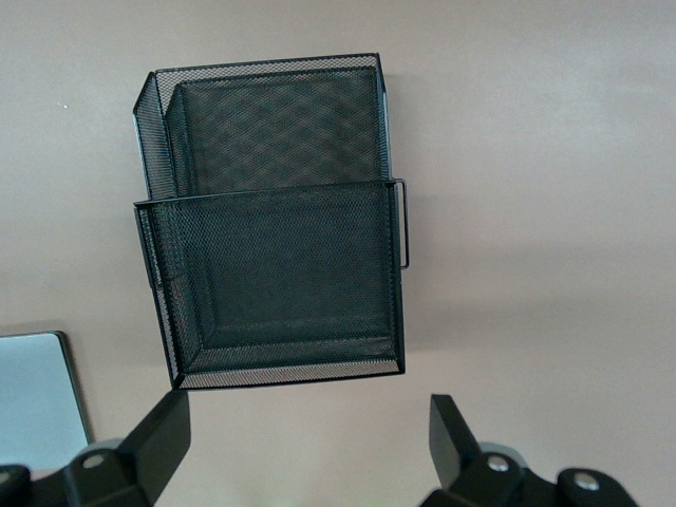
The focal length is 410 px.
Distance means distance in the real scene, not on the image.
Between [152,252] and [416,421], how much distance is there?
1.445ft

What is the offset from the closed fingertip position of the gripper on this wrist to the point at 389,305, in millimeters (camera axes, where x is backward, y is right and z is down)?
(-318, 68, 0)

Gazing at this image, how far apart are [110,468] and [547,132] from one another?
1.861ft

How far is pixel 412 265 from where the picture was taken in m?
0.56

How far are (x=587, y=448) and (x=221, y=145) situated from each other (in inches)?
27.33

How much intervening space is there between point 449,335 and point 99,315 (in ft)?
1.61

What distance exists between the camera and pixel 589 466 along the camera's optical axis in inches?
24.72

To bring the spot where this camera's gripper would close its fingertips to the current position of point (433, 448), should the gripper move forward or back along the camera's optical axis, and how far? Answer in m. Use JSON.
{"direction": "back", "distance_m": 0.022}

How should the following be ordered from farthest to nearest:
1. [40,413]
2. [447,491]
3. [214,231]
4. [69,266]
1. [40,413]
2. [69,266]
3. [214,231]
4. [447,491]

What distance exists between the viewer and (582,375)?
594 mm

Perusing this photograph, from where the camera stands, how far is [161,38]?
1.608 feet

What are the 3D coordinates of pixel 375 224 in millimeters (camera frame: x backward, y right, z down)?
(-497, 42, -37)

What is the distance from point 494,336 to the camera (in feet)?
1.90

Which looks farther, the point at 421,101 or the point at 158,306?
the point at 421,101

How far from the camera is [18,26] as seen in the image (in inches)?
19.13

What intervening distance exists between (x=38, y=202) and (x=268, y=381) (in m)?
0.39

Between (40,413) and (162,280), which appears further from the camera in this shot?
(40,413)

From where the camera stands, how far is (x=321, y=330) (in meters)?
0.54

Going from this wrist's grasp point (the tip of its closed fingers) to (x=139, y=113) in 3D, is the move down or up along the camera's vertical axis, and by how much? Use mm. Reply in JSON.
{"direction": "up", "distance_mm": 198}

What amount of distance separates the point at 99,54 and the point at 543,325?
0.68m

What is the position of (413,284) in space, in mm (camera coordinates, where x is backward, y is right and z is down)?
(-561, 100, 40)

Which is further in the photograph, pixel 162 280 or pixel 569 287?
pixel 569 287

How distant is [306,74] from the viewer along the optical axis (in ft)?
1.63

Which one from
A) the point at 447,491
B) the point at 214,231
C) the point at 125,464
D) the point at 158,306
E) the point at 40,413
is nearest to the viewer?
the point at 447,491

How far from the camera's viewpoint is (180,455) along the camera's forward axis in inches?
5.52

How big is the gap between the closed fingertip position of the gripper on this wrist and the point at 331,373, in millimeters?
277

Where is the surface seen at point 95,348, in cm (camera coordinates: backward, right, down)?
(-57.6, -34.8, 13.2)
